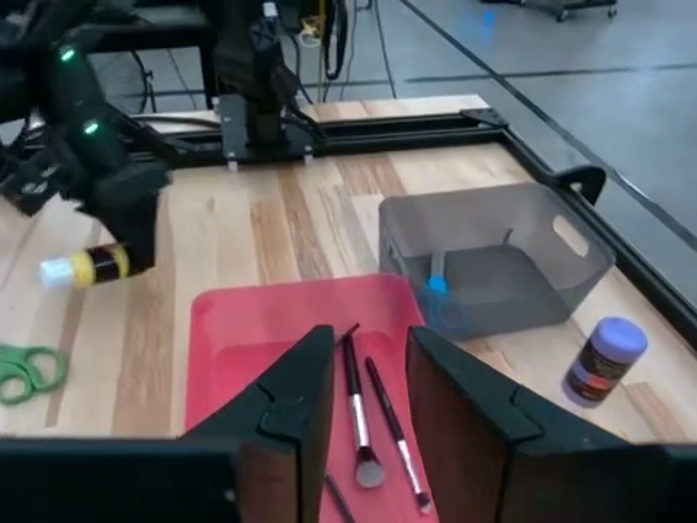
**Question:** Would you need to slide right to line up with the white cap @ x=57, y=270? True or false?
**Answer:** false

**Question:** In order to align with the purple bottle, should the arm translate left or right?
**Answer:** right

**Question:** Distance from the jaw tips to the white cap @ x=57, y=270 along the approach axis?
**Answer:** 28.2 centimetres

**Question:** What is the up/down distance the TCP must travel in the tool frame to align with the purple bottle?
**Answer:** 11.7 centimetres down

